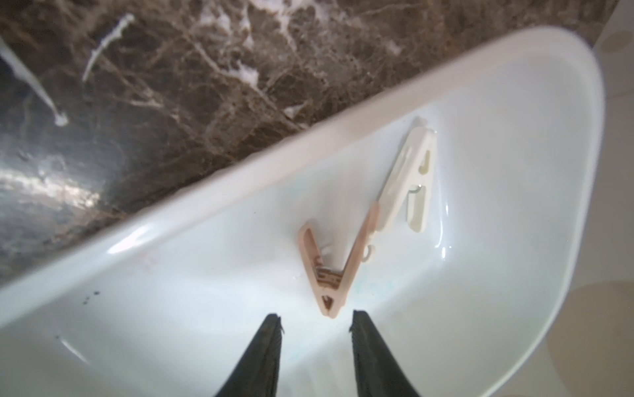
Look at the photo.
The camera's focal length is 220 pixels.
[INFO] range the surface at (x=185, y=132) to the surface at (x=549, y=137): 14.6 cm
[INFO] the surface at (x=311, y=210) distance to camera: 12.1 cm
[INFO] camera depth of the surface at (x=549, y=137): 8.6 cm
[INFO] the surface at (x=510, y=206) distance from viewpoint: 11.4 cm
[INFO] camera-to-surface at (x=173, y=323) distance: 11.7 cm
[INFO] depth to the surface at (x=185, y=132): 9.3 cm
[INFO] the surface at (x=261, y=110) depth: 10.1 cm
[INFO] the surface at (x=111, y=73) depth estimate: 8.0 cm
